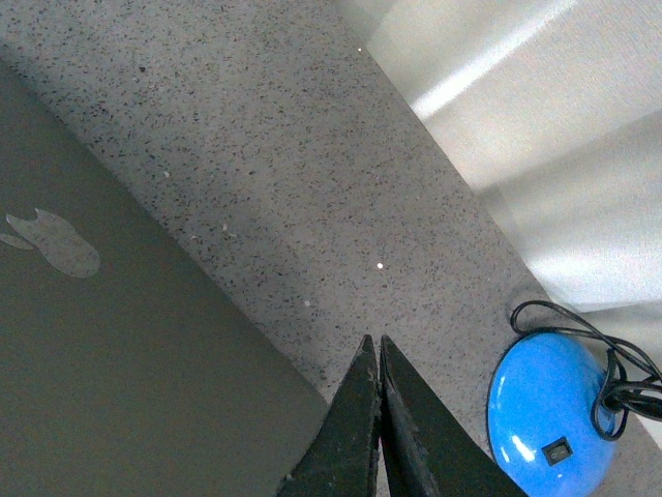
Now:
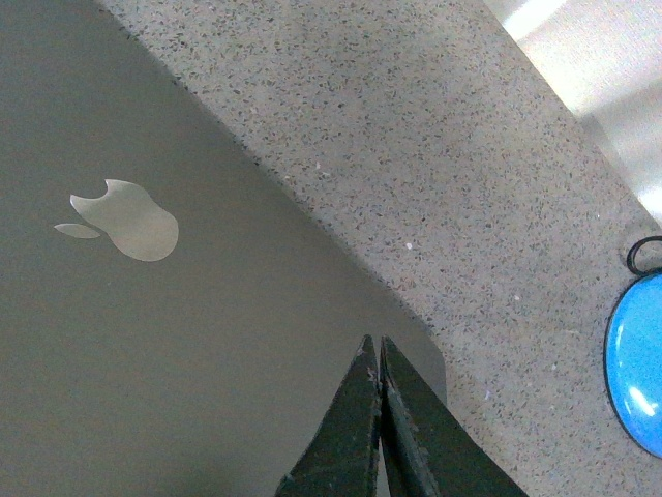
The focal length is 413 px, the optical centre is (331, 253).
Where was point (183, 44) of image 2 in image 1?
[104, 110]
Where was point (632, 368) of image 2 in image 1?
[508, 419]
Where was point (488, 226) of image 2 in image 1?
[384, 286]
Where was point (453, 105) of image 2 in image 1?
[359, 175]
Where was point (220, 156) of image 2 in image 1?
[129, 217]
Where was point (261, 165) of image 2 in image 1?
[170, 224]
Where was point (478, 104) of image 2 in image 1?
[382, 175]
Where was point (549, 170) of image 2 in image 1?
[445, 237]
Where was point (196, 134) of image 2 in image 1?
[107, 195]
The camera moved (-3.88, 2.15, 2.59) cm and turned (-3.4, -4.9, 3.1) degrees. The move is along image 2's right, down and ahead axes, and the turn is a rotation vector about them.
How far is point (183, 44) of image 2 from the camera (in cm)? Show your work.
Match in image 1: (104, 110)
Lens distortion: small
Corrected for the turn = (104, 110) rotated by (3.4, 4.9, -3.1) degrees = (136, 100)
Disparity in y = 100 − 44 = 56 px
Pixels from centre = 100 − 253 = -153 px
Depth = (focal length × move down − pixels from centre × move ahead) / disparity = (413 × 2.15 − (-153) × 2.59) / 56 = (887.95 − (-396.27)) / 56 = 1284.22 / 56 = 22.9 cm
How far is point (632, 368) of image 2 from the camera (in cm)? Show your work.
Match in image 1: (508, 419)
Lens distortion: small
Corrected for the turn = (508, 419) rotated by (3.4, 4.9, -3.1) degrees = (555, 387)
Disparity in x = 555 − 632 = -77 px
Pixels from centre = 555 − 331 = 224 px
Depth = (focal length × move right − pixels from centre × move ahead) / disparity = (413 × (-3.88) − 224 × 2.59) / (-77) = (-1602.44 − 580.16) / (-77) = -2182.6 / (-77) = 28.3 cm
